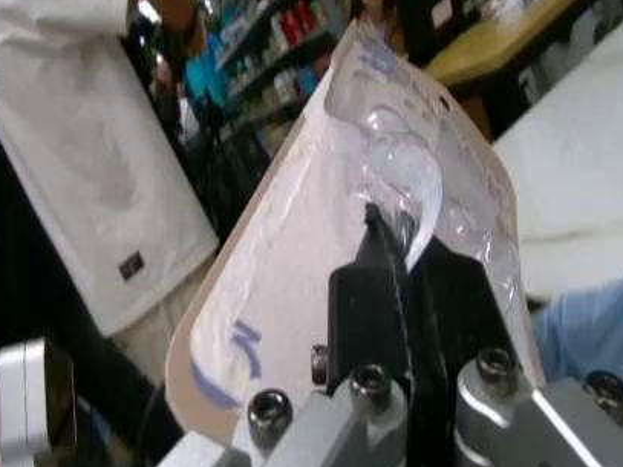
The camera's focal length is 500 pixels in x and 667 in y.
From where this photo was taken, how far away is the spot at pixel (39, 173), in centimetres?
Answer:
The distance from the camera to the spot at pixel (39, 173) is 107.0 centimetres.
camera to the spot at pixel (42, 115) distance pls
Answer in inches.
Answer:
Seen from the camera, the spot at pixel (42, 115) lies at a depth of 41.0 inches.
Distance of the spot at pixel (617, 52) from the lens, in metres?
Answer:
The distance between the lens and the spot at pixel (617, 52) is 0.731 metres.
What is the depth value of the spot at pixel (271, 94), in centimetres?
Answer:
The z-distance from the camera to the spot at pixel (271, 94) is 359.4 centimetres.
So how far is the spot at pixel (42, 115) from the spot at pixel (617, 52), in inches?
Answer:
Taking depth into account, the spot at pixel (42, 115) and the spot at pixel (617, 52) are 41.8 inches apart.
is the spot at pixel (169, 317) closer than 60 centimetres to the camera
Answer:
no
